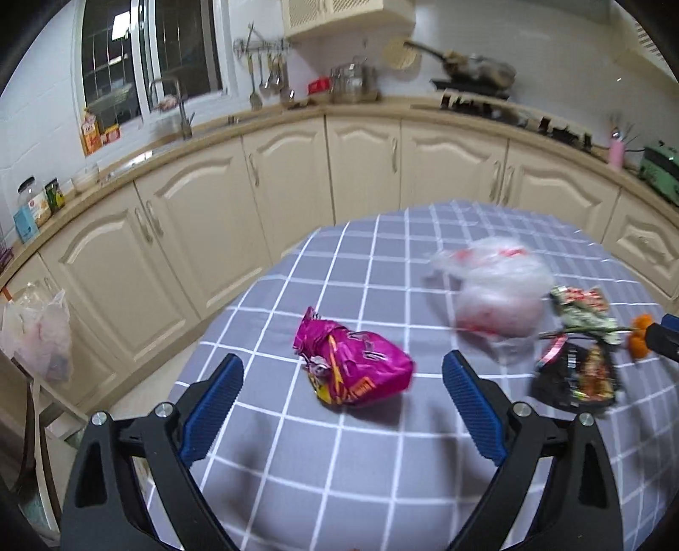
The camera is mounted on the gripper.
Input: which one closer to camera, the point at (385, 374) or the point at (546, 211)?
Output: The point at (385, 374).
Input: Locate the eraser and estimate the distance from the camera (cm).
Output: This photo doesn't show any eraser.
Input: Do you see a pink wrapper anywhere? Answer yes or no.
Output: Yes.
